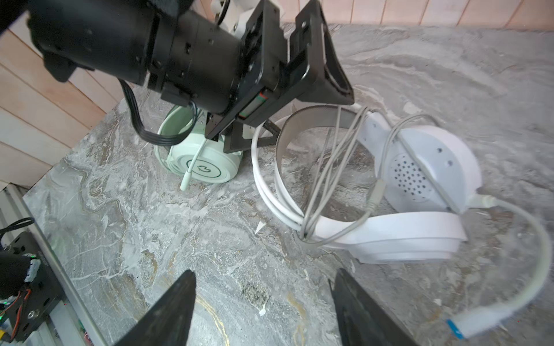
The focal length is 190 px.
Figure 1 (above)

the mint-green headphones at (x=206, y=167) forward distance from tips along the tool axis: 194 millimeters
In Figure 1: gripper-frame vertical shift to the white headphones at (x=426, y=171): 5 millimeters up
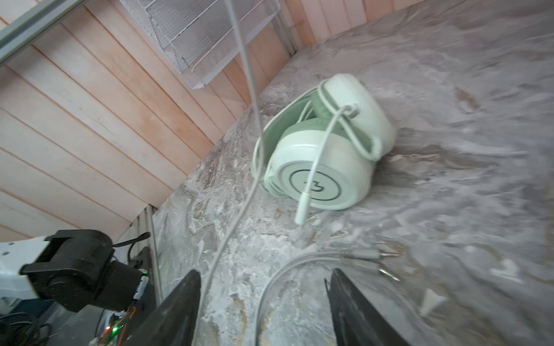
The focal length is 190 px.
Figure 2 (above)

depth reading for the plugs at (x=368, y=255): 175 millimeters
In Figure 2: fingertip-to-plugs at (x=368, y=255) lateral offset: 97 millimeters right
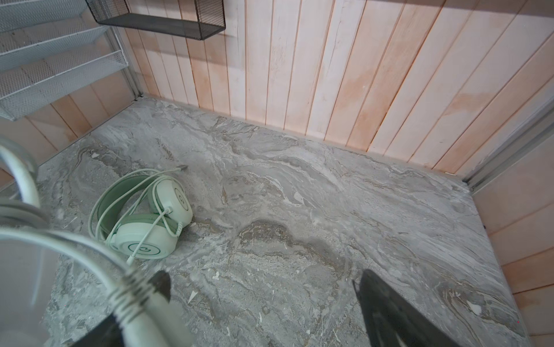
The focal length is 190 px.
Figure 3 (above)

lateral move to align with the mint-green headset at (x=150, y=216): 191 millimeters left
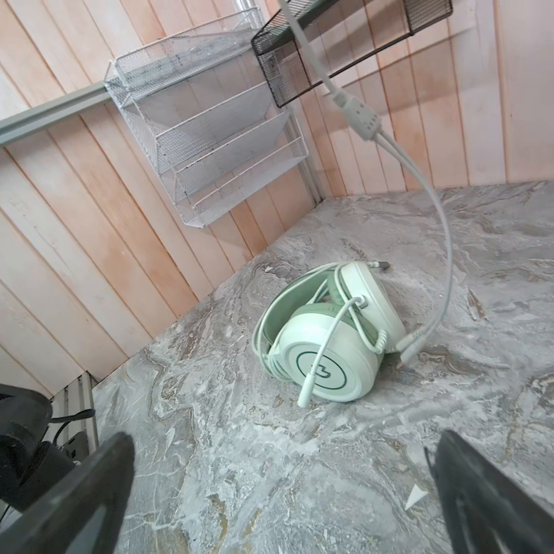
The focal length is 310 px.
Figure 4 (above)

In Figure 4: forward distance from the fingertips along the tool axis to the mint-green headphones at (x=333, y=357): 154 millimeters
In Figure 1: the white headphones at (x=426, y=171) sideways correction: 154 millimeters right
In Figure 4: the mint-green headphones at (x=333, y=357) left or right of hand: Right
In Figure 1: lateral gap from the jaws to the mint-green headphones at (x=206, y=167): 80 millimeters left
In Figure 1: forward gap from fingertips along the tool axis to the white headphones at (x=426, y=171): 97 millimeters
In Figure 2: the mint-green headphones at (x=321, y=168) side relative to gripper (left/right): Right
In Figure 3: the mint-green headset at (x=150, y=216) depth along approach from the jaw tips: 205 millimeters
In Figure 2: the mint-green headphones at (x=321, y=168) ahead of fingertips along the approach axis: 87 millimeters
